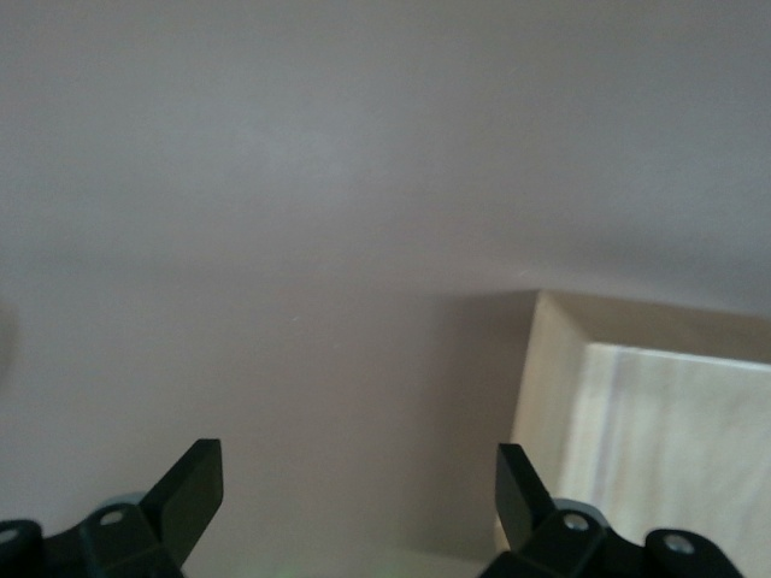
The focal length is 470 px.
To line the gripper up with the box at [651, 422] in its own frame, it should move 23 centimetres right and 6 centimetres down.
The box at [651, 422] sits 32 centimetres from the gripper's fingertips.
